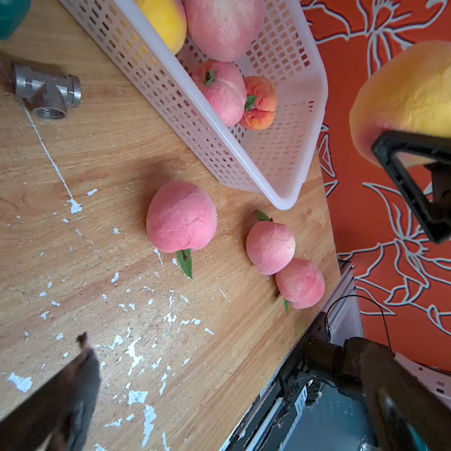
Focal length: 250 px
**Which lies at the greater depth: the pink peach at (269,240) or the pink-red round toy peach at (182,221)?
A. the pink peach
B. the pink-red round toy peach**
A.

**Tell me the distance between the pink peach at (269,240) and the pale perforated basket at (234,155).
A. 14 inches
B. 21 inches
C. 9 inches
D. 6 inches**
D.

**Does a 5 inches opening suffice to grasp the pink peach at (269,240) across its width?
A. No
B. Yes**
B.

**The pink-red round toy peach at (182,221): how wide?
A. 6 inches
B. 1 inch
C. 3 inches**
C.

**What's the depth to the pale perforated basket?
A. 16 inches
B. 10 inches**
B.

